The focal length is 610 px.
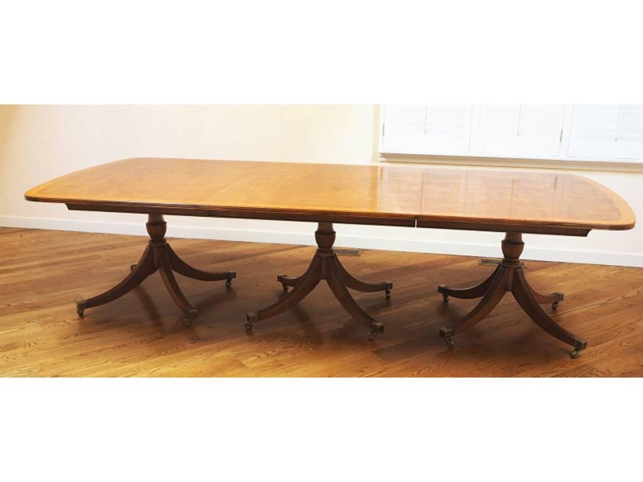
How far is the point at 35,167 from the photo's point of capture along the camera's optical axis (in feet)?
14.0

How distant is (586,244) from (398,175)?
4.96 ft

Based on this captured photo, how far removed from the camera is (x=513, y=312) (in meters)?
2.92

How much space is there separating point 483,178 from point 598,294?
965 millimetres

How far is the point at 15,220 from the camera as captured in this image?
14.2 feet

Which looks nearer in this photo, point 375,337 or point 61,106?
point 375,337

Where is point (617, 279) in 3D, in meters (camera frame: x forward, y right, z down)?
(3.36, 1.63, 0.21)

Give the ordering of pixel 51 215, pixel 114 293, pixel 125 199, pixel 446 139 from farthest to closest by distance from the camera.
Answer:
pixel 51 215 > pixel 446 139 > pixel 114 293 > pixel 125 199

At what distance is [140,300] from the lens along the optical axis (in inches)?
119

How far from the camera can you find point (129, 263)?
3574 mm

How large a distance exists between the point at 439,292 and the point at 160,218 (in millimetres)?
1421

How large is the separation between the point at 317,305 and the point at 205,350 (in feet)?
2.20

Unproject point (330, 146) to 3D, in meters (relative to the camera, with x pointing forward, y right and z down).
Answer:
(3.80, 0.06, -0.59)

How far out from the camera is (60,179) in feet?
8.68

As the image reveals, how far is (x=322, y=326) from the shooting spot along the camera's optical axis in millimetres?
2746

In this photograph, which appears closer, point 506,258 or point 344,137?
point 506,258

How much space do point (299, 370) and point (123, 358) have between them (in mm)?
709

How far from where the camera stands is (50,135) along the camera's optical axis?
4.18 metres

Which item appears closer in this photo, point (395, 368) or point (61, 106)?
point (395, 368)

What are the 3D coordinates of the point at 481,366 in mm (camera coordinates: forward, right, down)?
(2422, 636, 496)

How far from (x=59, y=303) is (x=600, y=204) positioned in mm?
2457

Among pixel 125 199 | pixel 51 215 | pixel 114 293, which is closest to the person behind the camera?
pixel 125 199

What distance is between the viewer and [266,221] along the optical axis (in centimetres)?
405
